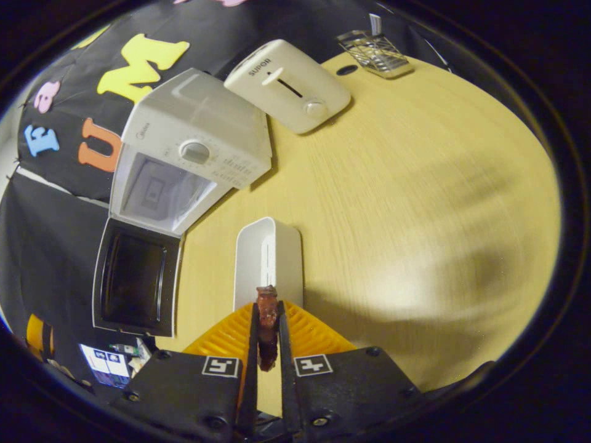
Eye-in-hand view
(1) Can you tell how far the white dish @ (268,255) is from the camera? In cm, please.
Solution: 25.7
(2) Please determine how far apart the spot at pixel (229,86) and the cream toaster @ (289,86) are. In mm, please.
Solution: 81
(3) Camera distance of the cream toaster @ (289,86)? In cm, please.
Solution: 21.2
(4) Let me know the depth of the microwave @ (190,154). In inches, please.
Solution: 9.5
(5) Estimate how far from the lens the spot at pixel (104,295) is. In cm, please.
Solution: 28.8
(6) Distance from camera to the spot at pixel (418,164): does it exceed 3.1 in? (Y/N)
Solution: Y
